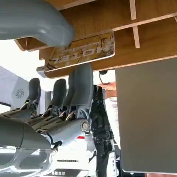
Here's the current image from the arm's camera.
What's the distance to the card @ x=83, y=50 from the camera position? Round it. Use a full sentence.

The range from the camera to the card @ x=83, y=50 is 12cm.

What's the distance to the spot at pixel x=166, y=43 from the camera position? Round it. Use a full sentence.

The range from the camera to the spot at pixel x=166, y=43 is 14cm.

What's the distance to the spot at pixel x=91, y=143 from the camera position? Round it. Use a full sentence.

The range from the camera to the spot at pixel x=91, y=143 is 192cm.

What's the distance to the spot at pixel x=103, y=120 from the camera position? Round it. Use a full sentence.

The range from the camera to the spot at pixel x=103, y=120 is 212cm.

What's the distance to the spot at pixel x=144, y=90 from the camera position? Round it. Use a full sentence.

The range from the camera to the spot at pixel x=144, y=90 is 28cm.

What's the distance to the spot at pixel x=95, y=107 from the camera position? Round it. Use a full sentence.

The range from the camera to the spot at pixel x=95, y=107 is 220cm.

